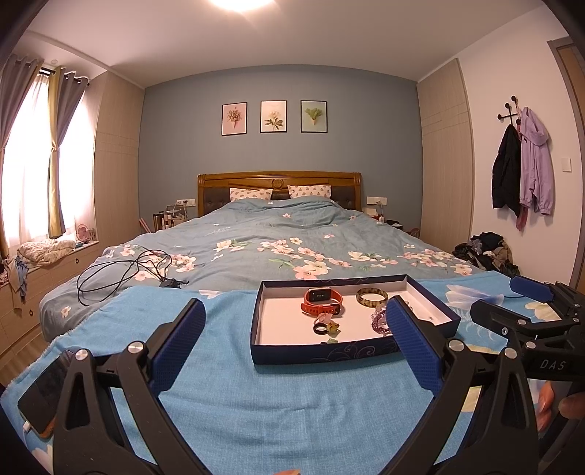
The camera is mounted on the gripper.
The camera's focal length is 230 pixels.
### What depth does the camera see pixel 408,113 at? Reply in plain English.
2.26 m or so.

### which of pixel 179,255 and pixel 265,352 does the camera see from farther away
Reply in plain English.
Pixel 179,255 sits farther back.

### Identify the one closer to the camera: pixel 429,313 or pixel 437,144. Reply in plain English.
Looks like pixel 429,313.

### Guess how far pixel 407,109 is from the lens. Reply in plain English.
Its depth is about 2.24 m.

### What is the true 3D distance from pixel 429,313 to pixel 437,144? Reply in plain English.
Somewhere around 2.48 m.

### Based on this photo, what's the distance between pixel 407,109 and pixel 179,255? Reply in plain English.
Just about 2.87 m.

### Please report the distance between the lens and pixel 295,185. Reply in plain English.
The depth is 2.31 m.

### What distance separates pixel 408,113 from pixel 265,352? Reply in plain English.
Close to 3.00 m.

